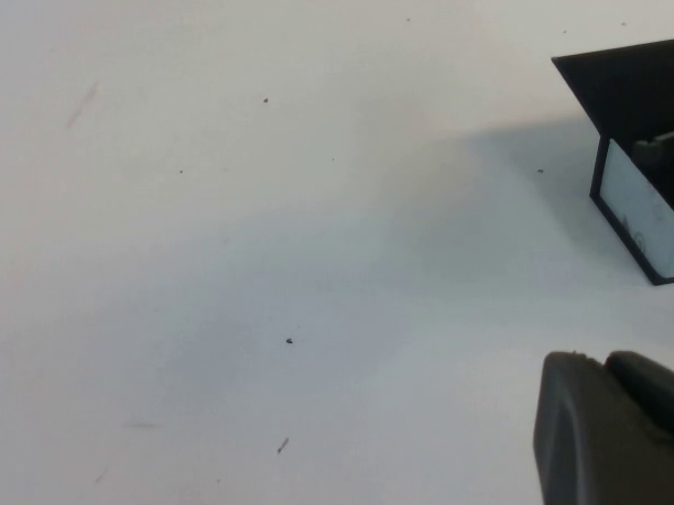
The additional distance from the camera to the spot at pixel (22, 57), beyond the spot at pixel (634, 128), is 0.287 m.
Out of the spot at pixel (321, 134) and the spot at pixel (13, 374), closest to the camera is the spot at pixel (13, 374).
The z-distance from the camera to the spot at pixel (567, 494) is 0.095 m.
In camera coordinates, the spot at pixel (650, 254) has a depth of 0.319 m.
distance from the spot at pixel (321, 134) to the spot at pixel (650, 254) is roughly 0.222 m
